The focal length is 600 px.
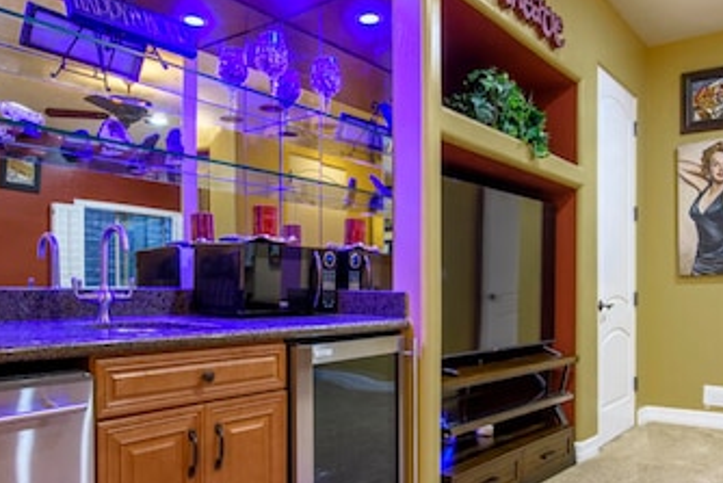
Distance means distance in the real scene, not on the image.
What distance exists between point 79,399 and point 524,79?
3251mm

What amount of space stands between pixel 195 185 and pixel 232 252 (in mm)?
495

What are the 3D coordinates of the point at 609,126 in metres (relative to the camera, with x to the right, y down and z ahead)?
(1.73, -0.78, 4.20)

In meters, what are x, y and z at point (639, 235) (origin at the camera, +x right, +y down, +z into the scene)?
(2.26, -0.04, 4.80)

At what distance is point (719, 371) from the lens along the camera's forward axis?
14.6 feet

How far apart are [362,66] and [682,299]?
3200 mm

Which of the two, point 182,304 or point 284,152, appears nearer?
point 182,304

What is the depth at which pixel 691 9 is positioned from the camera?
4.38 meters

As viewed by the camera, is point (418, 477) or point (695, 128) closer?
point (418, 477)

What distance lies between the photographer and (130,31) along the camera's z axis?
2.53 m

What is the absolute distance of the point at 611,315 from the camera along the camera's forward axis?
162 inches

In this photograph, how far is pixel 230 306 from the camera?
7.59 ft

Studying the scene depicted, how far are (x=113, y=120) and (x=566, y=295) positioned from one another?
8.91 ft

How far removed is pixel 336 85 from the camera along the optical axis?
9.72 ft

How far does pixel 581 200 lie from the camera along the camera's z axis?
3.77 m

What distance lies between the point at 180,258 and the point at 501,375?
1.60 meters

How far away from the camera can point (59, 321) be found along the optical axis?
6.84 feet

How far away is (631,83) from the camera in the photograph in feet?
15.2

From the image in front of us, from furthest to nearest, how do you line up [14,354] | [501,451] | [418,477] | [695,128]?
1. [695,128]
2. [501,451]
3. [418,477]
4. [14,354]

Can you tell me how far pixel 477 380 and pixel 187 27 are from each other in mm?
2040

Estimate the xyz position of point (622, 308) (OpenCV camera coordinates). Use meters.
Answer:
(1.92, 0.51, 4.31)

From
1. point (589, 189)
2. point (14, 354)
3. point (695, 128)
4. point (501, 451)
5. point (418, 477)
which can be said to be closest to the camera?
point (14, 354)

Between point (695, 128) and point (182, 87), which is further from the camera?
point (695, 128)
